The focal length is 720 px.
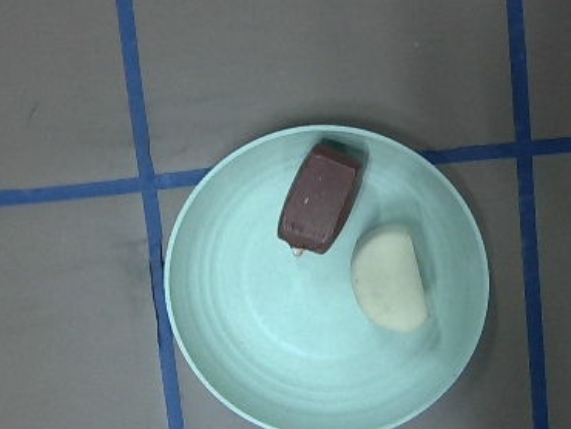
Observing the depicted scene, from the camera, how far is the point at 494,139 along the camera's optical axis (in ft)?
1.43

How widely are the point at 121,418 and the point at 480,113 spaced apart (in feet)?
1.02

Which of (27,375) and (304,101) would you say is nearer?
(304,101)

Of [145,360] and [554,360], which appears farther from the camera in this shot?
[145,360]

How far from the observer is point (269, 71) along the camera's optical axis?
44.9 centimetres

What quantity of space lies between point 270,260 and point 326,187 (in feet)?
0.25

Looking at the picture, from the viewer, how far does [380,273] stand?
416 mm

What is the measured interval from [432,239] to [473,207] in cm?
3.3

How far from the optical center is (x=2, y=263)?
48.8cm

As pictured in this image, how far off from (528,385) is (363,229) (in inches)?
5.82

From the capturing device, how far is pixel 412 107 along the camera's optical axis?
0.44m

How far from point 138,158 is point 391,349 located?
203mm

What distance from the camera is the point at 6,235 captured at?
485mm

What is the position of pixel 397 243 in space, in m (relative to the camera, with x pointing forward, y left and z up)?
(0.418, -0.066, -0.017)

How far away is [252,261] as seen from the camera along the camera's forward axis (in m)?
0.46

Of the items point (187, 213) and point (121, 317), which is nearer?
point (187, 213)

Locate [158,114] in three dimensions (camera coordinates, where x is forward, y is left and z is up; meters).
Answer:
(0.462, 0.081, 0.064)

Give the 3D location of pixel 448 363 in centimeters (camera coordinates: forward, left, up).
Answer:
(44.0, -10.1, -9.2)

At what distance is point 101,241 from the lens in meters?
0.48

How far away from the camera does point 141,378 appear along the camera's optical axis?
1.599 ft

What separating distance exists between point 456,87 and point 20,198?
28.9cm
